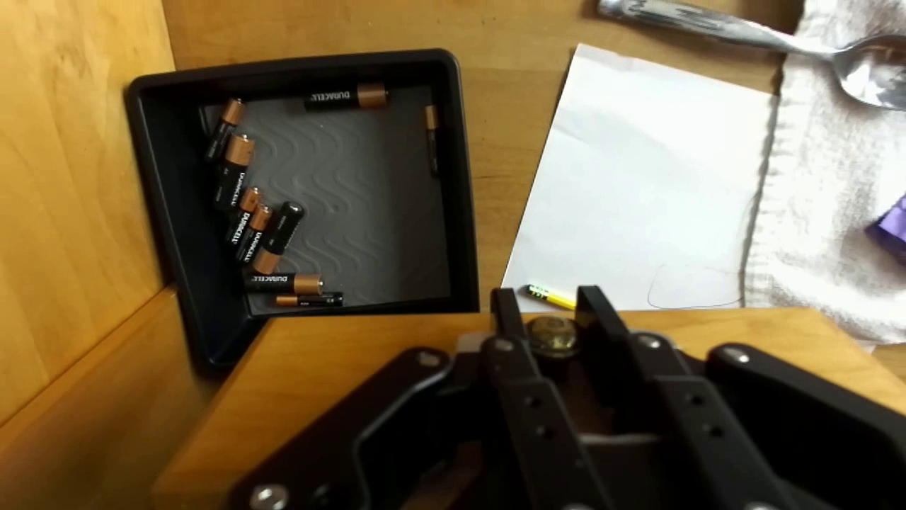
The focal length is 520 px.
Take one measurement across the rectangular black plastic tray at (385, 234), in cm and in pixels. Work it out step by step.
Physical span ≈ 17.1 cm
Edges: (156, 226), (470, 187)
Span in pixels = √((470 − 156)² + (226 − 187)²) = 316 px
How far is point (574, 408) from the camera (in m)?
0.14
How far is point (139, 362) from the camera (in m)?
0.26
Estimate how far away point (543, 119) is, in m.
0.32
